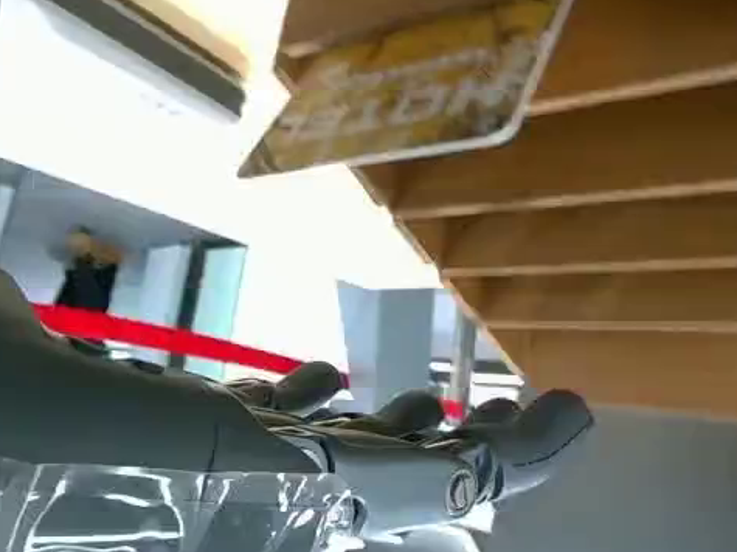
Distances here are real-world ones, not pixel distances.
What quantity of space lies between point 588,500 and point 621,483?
1.8cm

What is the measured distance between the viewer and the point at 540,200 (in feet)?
0.480

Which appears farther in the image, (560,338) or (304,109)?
(560,338)

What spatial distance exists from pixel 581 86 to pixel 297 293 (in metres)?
3.801

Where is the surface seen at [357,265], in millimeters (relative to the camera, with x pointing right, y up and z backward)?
(-10, 11, -714)

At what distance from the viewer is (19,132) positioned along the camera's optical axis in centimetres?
44.4

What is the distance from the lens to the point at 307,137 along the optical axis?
0.367 ft

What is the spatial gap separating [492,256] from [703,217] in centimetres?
5.4

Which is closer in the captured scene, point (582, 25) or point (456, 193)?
point (582, 25)

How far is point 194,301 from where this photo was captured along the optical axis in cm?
390.3

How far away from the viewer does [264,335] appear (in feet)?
12.265

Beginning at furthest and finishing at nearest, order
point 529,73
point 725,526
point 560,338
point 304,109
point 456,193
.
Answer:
1. point 725,526
2. point 560,338
3. point 456,193
4. point 304,109
5. point 529,73

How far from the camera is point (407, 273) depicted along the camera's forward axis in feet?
2.328

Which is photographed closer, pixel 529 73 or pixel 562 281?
pixel 529 73

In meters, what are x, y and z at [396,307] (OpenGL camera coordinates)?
(0.070, -0.075, -1.606)

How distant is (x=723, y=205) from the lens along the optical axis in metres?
0.142

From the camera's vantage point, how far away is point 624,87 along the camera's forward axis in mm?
114

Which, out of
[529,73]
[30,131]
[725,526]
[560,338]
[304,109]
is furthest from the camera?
[30,131]

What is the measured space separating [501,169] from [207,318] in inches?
146.97

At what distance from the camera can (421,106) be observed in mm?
99

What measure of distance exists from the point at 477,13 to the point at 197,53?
0.227 m

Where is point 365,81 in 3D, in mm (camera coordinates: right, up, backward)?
(0, 33, -114)

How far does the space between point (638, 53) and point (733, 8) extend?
0.055 ft
